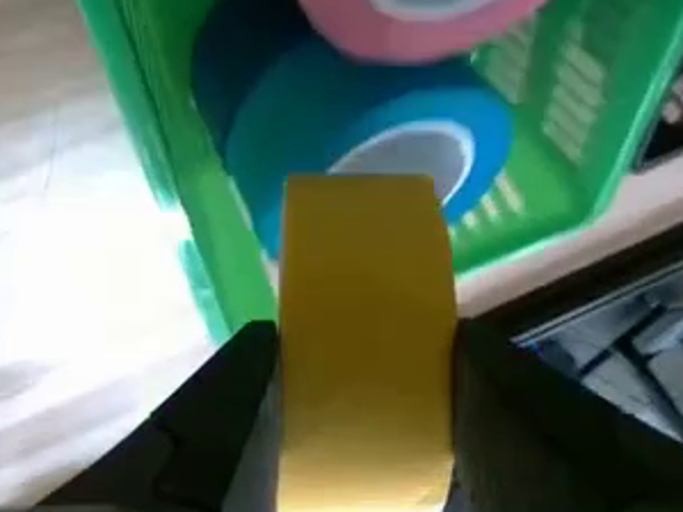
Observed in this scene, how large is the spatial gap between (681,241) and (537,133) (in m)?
0.235

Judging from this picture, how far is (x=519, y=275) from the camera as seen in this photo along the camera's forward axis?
0.387 metres

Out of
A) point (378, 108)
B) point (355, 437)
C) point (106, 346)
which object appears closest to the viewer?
point (355, 437)

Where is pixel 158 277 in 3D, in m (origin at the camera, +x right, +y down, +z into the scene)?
(-0.065, 0.007, 0.260)

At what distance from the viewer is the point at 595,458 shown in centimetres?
6.8

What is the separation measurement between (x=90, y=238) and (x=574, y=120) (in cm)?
14.5

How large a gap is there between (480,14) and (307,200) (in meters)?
0.051

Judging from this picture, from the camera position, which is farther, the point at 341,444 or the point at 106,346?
the point at 106,346

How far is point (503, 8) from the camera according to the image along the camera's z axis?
0.441 ft

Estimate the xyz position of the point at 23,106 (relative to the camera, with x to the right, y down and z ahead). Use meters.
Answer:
(-0.076, -0.036, 0.172)

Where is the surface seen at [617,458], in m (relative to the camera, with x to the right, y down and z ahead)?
(0.024, 0.018, 0.068)

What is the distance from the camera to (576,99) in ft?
0.626

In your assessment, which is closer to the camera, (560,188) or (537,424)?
(537,424)

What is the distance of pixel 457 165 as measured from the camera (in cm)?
17.1

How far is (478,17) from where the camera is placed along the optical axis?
133 millimetres

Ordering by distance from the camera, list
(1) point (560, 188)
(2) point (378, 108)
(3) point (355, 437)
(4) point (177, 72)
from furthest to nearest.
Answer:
(1) point (560, 188)
(4) point (177, 72)
(2) point (378, 108)
(3) point (355, 437)

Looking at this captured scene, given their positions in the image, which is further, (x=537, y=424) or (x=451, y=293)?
(x=451, y=293)

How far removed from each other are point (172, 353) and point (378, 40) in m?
0.213

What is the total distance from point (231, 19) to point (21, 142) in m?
0.065

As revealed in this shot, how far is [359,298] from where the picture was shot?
4.04 inches

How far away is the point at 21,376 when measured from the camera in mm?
274

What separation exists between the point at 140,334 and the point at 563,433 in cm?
23.5

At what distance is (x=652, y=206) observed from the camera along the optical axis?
39.6 centimetres
